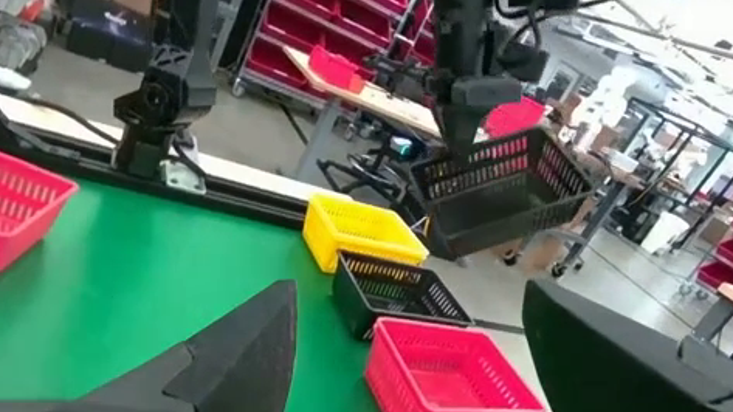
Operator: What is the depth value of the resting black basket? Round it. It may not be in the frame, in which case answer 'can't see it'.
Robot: 0.6 m.
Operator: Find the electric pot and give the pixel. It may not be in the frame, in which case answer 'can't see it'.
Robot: can't see it
